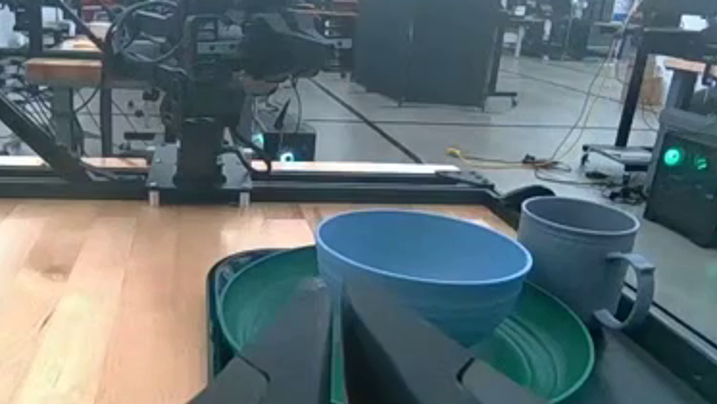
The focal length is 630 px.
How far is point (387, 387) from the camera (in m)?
0.08
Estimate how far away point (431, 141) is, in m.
4.20
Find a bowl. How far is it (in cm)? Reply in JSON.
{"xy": [435, 258], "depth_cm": 49.3}
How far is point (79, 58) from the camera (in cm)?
187.6
